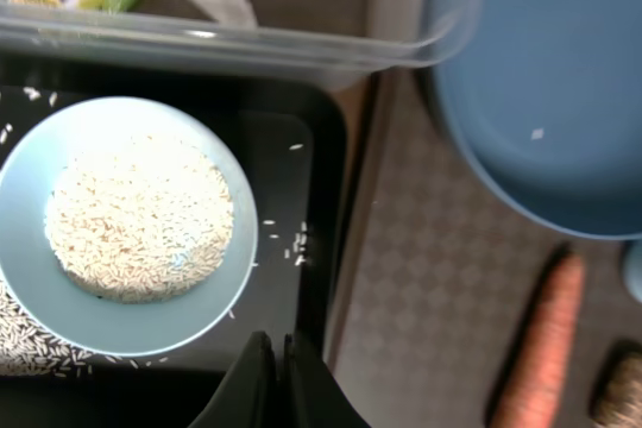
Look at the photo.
Prompt: How wide is the rice at x=139, y=212, for grasping purposes? Answer in inches. Leave out the unit.
Response: 3.8

